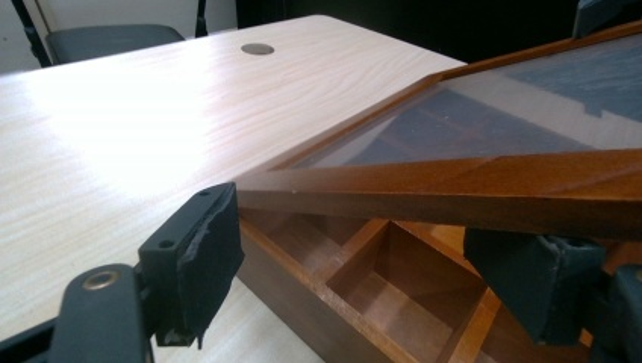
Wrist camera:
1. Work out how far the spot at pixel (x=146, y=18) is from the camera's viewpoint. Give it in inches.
62.3 inches or so.
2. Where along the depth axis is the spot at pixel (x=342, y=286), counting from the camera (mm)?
About 179 millimetres.
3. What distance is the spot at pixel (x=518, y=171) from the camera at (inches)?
It's 2.9 inches away.
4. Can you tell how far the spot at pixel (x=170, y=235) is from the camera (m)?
Roughly 0.069 metres.
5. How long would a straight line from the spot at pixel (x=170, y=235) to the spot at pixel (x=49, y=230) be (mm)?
Close to 208 millimetres.
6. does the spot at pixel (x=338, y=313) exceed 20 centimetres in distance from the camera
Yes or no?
no
